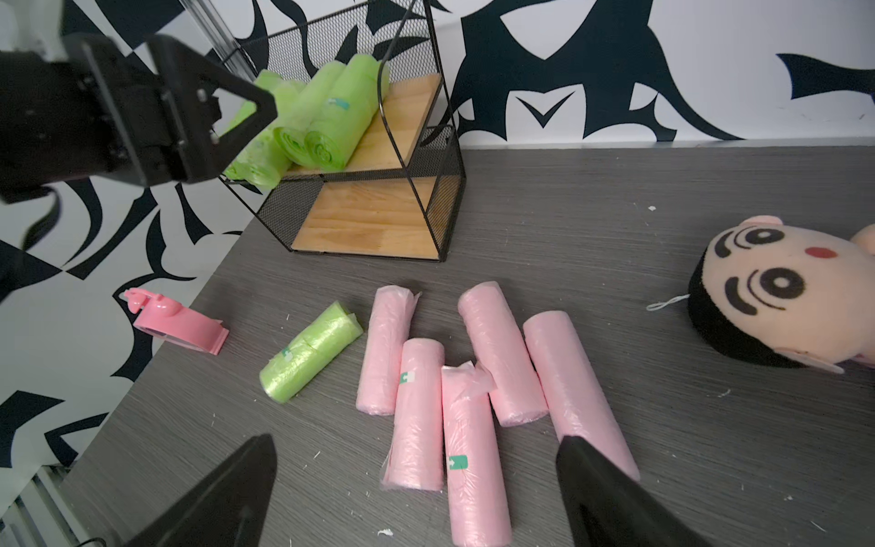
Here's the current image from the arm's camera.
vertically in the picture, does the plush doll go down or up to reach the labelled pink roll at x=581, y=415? down
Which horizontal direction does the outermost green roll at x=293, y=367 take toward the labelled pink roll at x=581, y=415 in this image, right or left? right
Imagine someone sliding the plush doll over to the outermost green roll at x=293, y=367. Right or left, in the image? left
